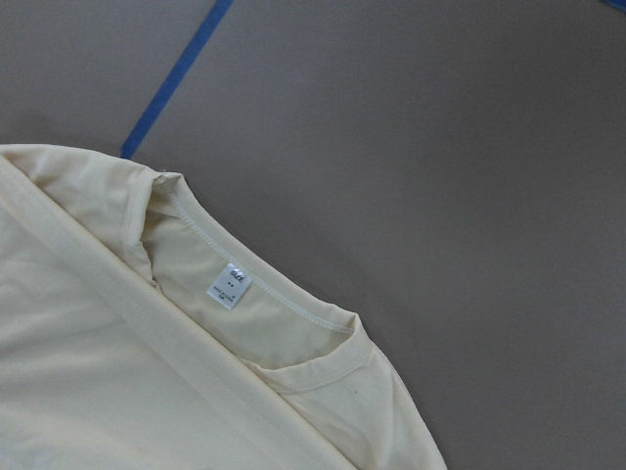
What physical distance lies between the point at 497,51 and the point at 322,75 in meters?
0.110

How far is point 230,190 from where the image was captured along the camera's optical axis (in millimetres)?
308

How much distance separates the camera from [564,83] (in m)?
0.276

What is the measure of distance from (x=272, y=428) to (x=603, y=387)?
0.214 m

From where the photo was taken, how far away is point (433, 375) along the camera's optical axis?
0.970 feet

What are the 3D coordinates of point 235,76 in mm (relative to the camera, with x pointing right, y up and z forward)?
(-53, 105, 304)

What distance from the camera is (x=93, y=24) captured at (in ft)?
1.030

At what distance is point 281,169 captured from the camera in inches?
11.91

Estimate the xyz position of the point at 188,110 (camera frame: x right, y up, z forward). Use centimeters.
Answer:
(-8.6, 8.4, 30.9)

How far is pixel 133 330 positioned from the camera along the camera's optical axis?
12.30 inches

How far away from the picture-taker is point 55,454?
1.063 ft

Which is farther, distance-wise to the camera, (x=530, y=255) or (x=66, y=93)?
(x=66, y=93)

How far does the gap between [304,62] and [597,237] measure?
0.704 feet

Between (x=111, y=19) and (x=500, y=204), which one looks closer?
(x=500, y=204)

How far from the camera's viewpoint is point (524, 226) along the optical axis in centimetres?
28.3

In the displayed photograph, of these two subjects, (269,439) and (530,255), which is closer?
(530,255)

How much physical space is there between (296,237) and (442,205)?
9.7 cm

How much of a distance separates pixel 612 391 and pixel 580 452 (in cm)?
4.4

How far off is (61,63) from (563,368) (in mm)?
395

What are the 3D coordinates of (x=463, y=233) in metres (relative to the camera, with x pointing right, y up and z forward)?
(0.095, 0.000, 0.288)

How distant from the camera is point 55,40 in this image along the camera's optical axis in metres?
0.318
